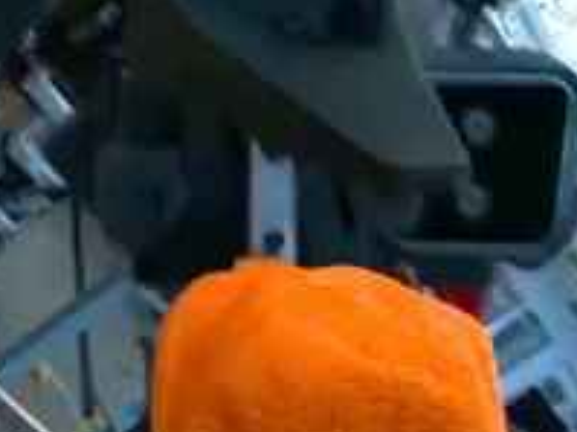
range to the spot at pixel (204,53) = 15.8 centimetres
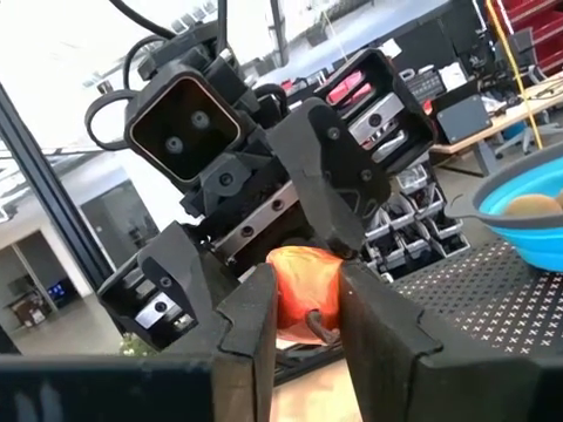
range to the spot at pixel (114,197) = 465.7 centimetres
